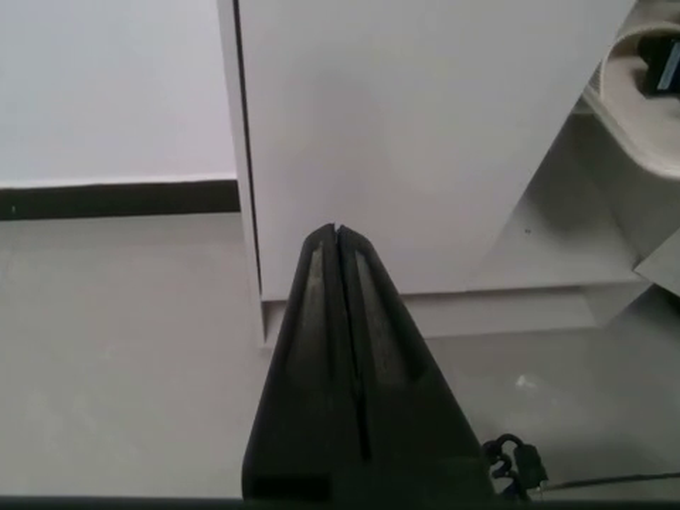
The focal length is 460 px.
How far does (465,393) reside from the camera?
0.571 m

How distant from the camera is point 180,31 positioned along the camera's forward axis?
475 millimetres

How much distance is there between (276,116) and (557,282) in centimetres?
36.8

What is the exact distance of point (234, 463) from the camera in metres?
0.487

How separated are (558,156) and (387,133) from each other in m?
0.387

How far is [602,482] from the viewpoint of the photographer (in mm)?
530

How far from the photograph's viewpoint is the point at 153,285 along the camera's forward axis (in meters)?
0.597

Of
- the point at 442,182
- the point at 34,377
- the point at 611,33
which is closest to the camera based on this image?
the point at 611,33

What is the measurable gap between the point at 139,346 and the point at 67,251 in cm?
18.8

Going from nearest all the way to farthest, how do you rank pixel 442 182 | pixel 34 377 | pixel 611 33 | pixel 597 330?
1. pixel 611 33
2. pixel 442 182
3. pixel 34 377
4. pixel 597 330

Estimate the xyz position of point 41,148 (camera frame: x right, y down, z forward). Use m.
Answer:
(-0.380, -0.137, 0.554)

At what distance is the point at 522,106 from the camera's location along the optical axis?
324 mm

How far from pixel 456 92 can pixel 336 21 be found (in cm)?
9.5

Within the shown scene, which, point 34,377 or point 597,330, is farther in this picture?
point 597,330

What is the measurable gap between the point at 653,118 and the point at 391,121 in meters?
0.183

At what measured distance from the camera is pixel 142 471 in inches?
18.53

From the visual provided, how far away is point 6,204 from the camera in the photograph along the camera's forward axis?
0.599 metres

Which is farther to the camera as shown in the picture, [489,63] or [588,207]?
[588,207]

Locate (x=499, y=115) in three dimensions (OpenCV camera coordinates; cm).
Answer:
(10.8, -9.6, 32.8)

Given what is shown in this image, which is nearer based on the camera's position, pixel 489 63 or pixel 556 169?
pixel 489 63

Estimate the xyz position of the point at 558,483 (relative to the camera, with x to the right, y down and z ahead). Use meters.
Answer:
(0.239, 0.252, 0.525)

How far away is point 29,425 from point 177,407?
0.541ft

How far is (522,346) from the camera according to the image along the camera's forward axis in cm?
61.6
